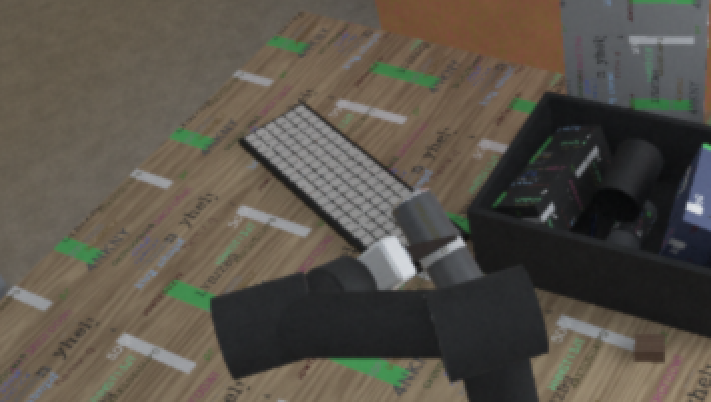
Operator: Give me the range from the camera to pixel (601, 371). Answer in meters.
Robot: roughly 1.32 m
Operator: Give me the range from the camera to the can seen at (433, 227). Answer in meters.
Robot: roughly 1.17 m
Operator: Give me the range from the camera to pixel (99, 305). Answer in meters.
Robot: roughly 1.58 m
